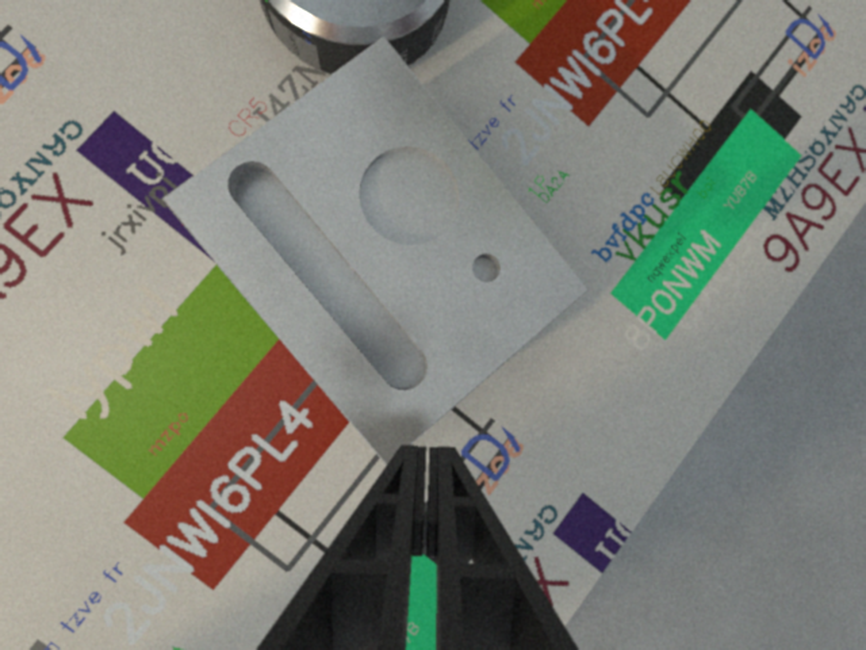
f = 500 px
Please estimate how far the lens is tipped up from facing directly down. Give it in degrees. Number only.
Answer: 7
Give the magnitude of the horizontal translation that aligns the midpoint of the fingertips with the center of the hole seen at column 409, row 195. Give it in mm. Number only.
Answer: 82
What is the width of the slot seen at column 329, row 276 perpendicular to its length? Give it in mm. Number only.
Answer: 16
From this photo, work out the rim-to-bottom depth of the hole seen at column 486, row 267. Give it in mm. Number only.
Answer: 8
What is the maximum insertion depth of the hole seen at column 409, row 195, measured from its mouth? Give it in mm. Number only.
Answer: 4
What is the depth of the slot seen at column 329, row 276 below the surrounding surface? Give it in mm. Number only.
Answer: 10
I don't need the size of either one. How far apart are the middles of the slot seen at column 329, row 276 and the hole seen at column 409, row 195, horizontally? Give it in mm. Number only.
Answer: 39
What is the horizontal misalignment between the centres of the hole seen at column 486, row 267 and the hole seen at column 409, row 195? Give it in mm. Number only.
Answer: 36
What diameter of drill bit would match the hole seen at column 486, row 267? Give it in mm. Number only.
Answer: 10
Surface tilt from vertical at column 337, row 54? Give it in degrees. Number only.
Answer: 0
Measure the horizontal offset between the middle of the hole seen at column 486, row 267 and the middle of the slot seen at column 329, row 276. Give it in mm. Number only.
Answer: 53
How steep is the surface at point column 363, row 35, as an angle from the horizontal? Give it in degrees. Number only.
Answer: 47
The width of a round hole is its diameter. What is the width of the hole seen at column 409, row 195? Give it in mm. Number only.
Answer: 34
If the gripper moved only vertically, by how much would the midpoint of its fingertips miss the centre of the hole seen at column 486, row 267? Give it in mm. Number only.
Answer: 62
